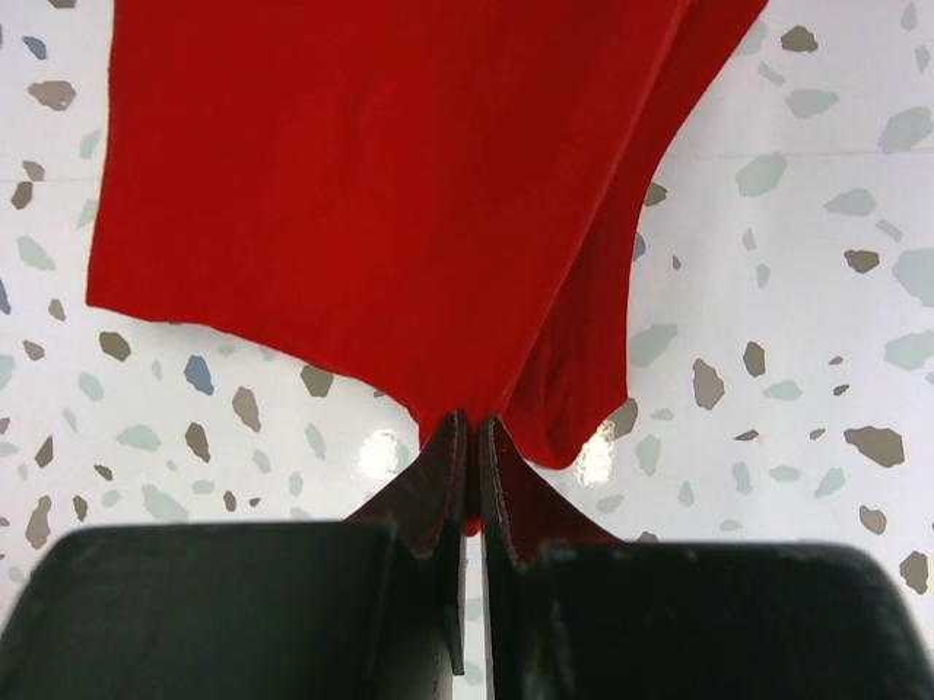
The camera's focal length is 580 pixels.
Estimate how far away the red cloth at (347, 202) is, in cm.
22.2
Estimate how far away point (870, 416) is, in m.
0.22
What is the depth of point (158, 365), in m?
0.26
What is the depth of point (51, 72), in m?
0.24
